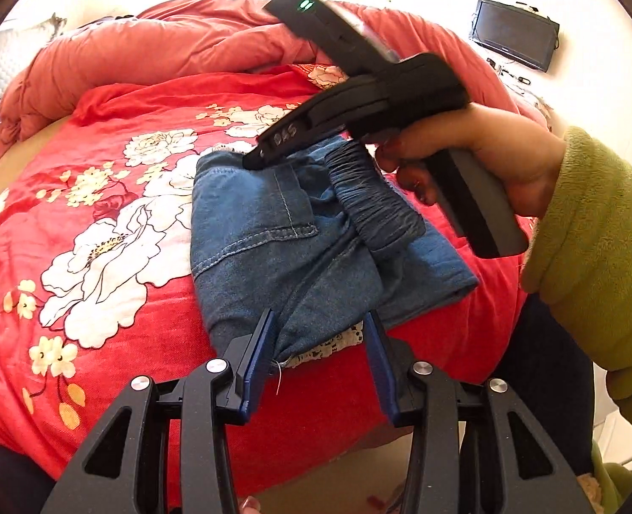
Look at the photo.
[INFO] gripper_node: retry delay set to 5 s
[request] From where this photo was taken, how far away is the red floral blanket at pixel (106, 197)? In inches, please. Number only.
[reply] 8.0
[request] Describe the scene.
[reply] A folded piece of blue denim clothing lies on red bedding with large white flowers. A hand in a green fuzzy sleeve holds a black handheld device above it, and two dark gripper fingers reach in from the bottom. A pink quilt is bunched up behind, and a dark screen lies on the pale floor at the upper right.
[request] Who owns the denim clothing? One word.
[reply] Unknown
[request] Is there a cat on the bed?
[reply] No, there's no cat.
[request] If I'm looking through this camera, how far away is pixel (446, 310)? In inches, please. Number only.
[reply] 7.0
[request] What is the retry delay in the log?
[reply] 5 s
